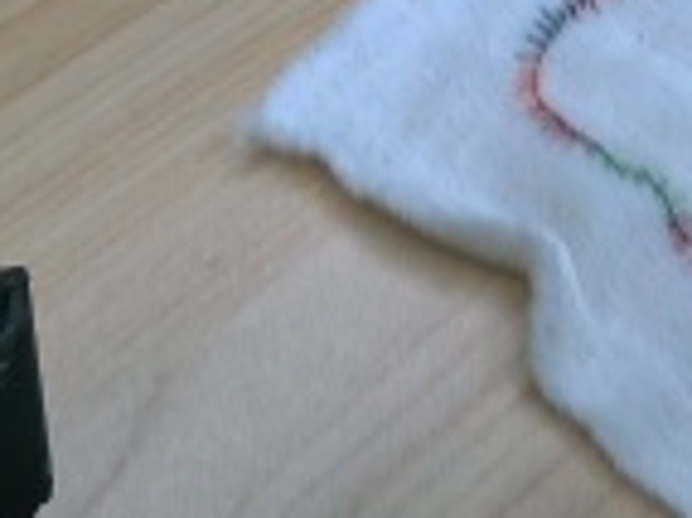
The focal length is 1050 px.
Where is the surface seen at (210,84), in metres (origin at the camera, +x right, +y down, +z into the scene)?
(-0.021, -0.027, 0.166)

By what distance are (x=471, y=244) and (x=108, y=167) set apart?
0.179 feet

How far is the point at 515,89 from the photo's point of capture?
16.4cm

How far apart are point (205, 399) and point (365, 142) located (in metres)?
0.047

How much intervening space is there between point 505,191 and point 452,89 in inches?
0.81

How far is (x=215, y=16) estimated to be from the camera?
17.4 centimetres

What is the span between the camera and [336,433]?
0.434 feet

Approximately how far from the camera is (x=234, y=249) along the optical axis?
148mm

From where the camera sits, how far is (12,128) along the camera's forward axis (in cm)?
16.2

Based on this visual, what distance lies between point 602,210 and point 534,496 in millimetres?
45

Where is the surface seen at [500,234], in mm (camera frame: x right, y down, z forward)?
(22, -3, 149)

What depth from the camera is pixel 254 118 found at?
162 millimetres

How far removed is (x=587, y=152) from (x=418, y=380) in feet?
0.150

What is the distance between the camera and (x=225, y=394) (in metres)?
0.136

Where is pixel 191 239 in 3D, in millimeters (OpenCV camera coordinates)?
(-22, -2, 150)

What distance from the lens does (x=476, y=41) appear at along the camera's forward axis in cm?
17.0

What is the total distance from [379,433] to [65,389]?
41 mm

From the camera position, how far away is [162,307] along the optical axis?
144mm
